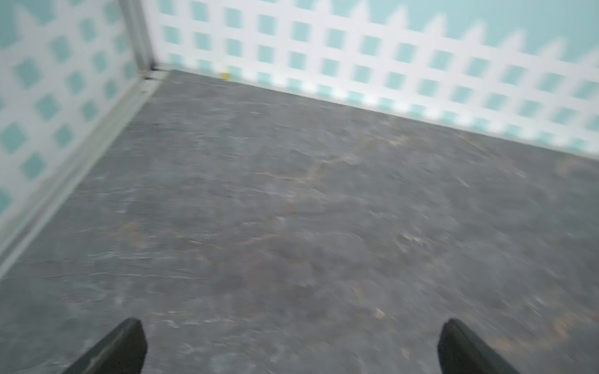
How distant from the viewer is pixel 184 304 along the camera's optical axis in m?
0.30

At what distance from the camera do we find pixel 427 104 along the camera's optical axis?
0.56 metres

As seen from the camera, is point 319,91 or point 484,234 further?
point 319,91

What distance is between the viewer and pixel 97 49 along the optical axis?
1.485 feet

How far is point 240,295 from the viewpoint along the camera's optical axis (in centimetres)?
31.6

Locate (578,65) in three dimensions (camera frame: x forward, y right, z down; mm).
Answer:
(472, 439, -180)

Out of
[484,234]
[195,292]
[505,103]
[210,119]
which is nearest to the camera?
[195,292]

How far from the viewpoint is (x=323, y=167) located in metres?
0.44

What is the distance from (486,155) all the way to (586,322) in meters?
0.24

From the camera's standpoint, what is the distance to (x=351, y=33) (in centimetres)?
48.4

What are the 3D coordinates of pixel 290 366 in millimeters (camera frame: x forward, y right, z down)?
(284, -9, 156)

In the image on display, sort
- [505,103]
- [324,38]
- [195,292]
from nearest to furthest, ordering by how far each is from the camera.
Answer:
[195,292]
[324,38]
[505,103]

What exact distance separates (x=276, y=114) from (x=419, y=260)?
0.974 ft

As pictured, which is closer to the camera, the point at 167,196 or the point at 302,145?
the point at 167,196

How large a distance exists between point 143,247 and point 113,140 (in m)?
0.18

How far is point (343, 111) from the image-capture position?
52.0 cm

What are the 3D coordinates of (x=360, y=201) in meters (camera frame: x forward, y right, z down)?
(0.410, 0.083, 0.018)

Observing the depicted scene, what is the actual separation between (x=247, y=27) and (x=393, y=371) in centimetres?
50.4

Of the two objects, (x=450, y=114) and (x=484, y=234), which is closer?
(x=484, y=234)

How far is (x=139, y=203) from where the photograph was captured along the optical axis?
362mm

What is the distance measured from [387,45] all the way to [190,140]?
352mm

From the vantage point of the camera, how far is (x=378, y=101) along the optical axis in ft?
1.86

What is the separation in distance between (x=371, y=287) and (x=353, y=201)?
10.9 cm
